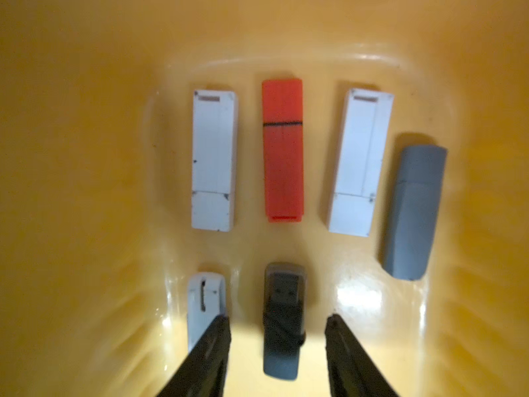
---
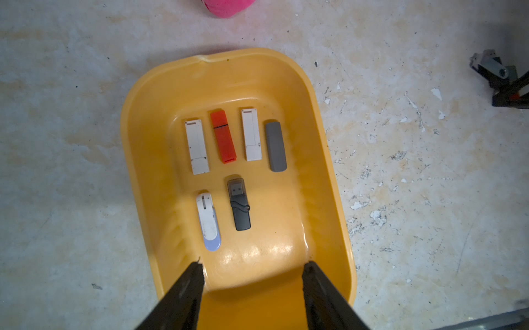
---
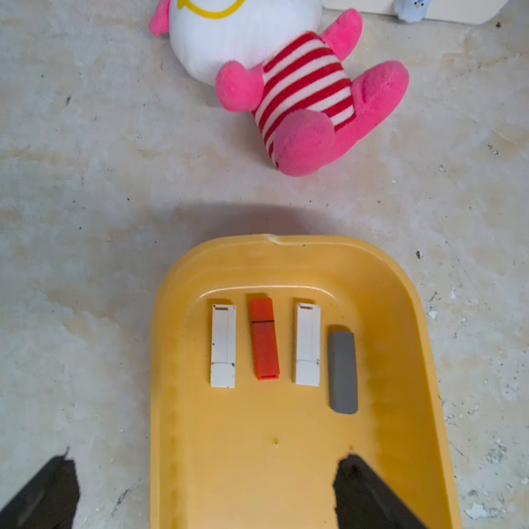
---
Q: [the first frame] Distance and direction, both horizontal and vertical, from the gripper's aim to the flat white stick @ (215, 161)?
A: left by 29 mm; up by 59 mm
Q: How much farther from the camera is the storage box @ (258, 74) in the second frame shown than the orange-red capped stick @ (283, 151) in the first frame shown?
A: 88 mm
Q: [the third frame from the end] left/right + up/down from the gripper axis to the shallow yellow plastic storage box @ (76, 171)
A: left by 71 mm; up by 61 mm
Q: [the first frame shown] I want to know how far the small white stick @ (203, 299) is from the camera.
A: 104 mm
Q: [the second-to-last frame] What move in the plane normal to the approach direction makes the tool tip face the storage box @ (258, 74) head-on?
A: right by 1 mm; up by 81 mm
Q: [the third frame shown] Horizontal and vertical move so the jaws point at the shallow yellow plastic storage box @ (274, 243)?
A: right by 37 mm; up by 0 mm
